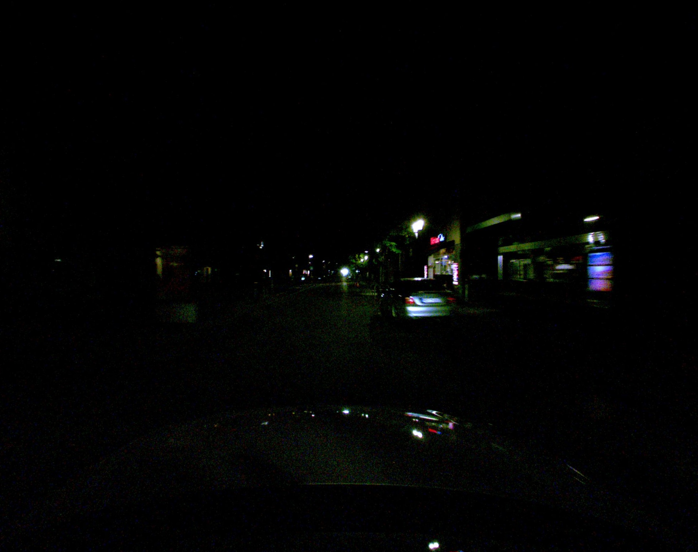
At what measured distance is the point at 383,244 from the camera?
2334 cm

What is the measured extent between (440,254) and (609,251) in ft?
49.6

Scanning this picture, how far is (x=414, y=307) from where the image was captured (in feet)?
33.0

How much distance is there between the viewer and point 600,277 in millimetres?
10143

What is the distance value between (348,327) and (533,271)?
25.5 feet

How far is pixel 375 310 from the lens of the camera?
49.1ft

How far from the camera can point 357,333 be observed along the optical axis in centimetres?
905

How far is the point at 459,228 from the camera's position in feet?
67.2

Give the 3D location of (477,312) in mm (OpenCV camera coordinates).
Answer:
(4784, 1354, 13345)

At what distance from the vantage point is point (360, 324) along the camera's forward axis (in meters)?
10.7

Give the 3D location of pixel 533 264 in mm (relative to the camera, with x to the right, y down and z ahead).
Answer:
(6798, -415, 13390)

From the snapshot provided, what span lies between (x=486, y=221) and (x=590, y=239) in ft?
20.7

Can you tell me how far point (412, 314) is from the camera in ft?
33.4

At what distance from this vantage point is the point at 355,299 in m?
20.9

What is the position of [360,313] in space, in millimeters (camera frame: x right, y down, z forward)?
(439, 1459, 13519)

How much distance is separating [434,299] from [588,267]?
440 cm
